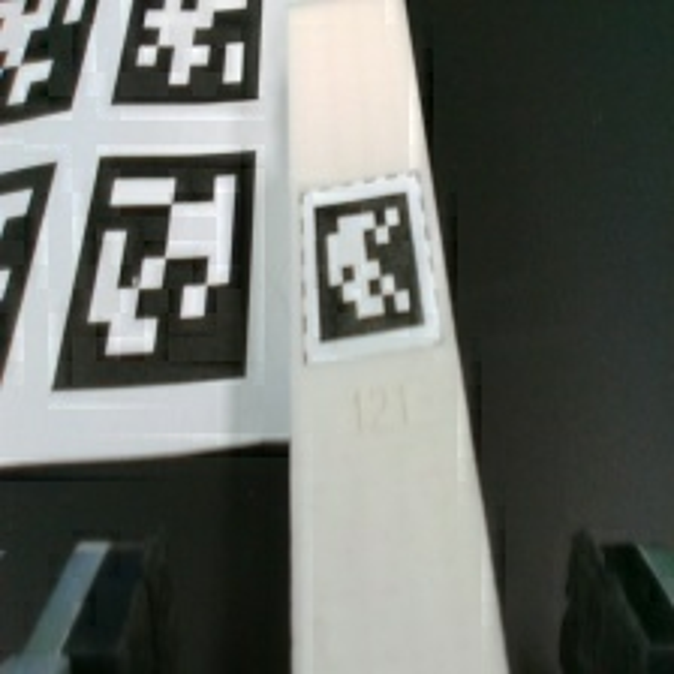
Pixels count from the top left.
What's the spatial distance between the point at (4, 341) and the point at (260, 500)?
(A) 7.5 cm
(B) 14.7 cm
(A)
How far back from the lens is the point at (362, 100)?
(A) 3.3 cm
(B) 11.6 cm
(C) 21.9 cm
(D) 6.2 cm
(B)
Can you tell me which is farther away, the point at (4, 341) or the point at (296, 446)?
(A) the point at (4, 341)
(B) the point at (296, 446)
(A)
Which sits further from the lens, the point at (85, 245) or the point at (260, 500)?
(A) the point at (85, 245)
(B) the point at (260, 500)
(A)
